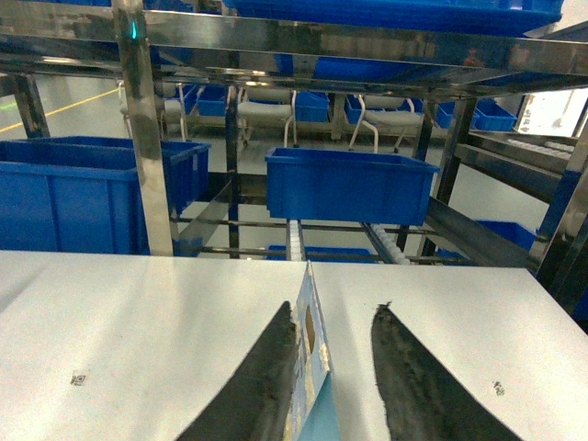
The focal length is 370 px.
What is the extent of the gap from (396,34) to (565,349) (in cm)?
44.9

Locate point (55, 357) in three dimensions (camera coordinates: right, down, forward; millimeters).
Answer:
(-276, 145, 414)

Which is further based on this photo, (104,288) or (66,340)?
(104,288)

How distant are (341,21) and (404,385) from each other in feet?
1.62

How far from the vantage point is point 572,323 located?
0.52m

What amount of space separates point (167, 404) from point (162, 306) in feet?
0.50

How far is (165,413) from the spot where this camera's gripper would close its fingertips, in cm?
34.0

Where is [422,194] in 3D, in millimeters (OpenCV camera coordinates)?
(332, -96, 1018)

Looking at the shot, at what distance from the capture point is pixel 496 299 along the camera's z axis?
0.55 meters

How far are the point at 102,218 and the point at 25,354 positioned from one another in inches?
11.03

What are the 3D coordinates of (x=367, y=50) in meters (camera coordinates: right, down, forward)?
(0.081, -0.218, 0.450)

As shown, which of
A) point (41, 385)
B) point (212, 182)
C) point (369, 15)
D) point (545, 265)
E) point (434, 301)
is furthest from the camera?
point (212, 182)

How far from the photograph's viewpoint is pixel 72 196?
2.064 ft

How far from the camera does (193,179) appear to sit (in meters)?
1.08

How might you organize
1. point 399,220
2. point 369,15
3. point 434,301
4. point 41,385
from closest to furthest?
point 41,385 → point 369,15 → point 434,301 → point 399,220

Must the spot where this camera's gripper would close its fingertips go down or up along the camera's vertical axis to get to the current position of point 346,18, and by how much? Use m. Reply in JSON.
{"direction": "up", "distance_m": 0.287}

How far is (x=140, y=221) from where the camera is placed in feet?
2.22

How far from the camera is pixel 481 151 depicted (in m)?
1.06

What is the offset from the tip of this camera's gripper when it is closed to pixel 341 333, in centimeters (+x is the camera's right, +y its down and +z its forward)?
(4.2, 11.2, 37.3)

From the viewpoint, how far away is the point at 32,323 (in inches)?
18.01

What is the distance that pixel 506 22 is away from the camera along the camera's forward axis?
0.46 meters

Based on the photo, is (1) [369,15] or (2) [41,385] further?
(1) [369,15]

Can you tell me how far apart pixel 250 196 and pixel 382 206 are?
0.51 metres

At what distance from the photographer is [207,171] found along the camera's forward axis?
1233 mm

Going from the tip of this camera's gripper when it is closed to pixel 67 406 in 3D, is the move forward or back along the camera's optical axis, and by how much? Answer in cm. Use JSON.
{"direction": "forward", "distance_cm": 26.3}

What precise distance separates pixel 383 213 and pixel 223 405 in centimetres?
100.3

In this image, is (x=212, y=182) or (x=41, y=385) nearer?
(x=41, y=385)
